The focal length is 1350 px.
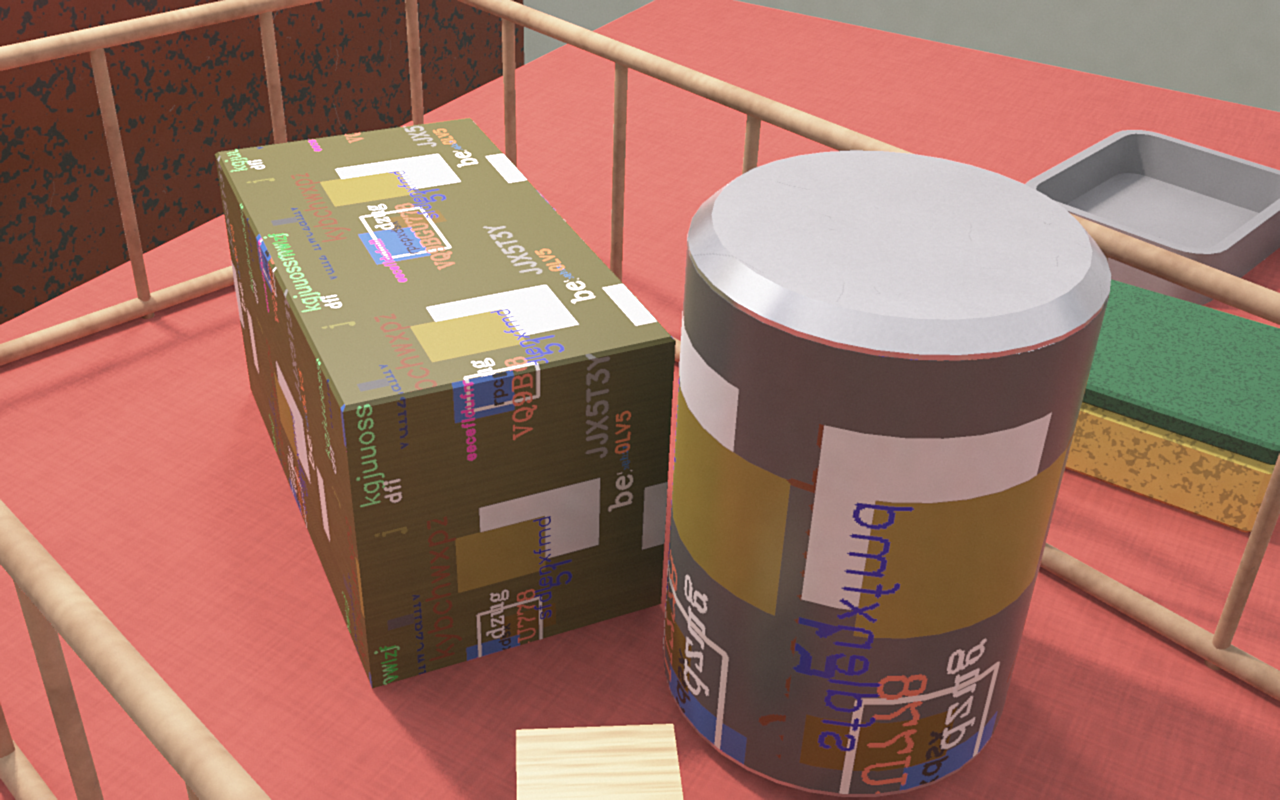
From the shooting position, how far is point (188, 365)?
1.296 feet

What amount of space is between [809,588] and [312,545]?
0.468 ft

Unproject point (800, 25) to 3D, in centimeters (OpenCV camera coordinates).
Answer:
(8.0, -18.8, 67.6)

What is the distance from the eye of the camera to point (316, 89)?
65.9cm

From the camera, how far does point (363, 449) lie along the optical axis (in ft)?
0.841

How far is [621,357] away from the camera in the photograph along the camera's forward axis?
0.271m

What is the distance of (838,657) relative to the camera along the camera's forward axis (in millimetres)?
245

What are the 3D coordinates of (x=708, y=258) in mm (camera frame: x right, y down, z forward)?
(12, -24, 230)

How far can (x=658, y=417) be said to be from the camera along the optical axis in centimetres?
28.4

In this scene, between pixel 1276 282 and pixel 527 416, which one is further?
pixel 1276 282

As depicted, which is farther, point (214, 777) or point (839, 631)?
point (839, 631)

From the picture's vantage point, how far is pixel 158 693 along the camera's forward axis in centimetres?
16.6

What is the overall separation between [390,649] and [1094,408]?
0.191 meters

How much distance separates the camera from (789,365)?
8.57 inches

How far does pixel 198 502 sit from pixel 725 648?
0.154m

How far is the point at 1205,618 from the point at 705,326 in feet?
0.533

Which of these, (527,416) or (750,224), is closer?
(750,224)
